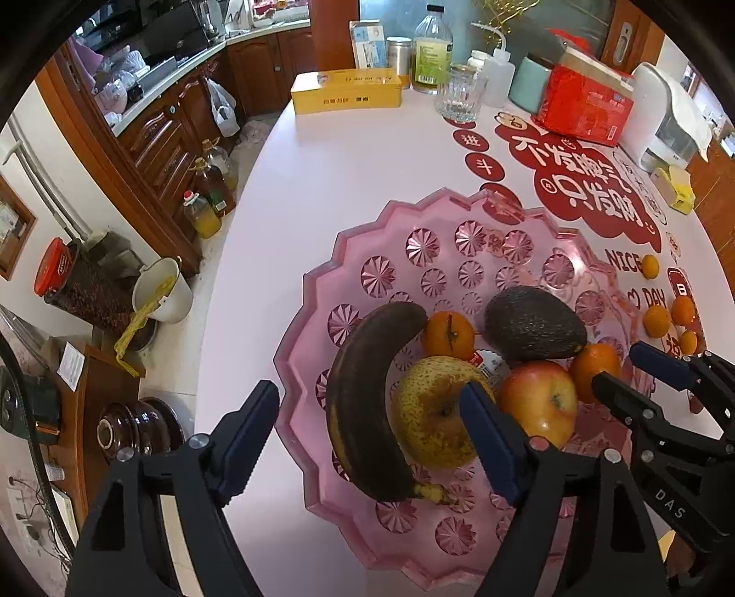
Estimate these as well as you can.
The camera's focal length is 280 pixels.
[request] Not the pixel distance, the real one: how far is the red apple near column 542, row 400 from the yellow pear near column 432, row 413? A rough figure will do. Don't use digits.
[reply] seven centimetres
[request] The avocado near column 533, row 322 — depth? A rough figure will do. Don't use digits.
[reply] seventeen centimetres
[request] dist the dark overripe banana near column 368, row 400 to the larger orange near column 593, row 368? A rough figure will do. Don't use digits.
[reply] sixteen centimetres
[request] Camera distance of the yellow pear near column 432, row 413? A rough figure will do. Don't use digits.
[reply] fourteen centimetres
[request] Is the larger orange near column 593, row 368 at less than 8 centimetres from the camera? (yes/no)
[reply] no
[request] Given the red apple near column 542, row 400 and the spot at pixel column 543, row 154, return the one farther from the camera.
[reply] the spot at pixel column 543, row 154
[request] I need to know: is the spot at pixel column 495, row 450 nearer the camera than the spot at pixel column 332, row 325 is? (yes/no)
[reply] yes
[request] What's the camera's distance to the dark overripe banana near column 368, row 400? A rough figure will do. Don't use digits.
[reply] fourteen centimetres
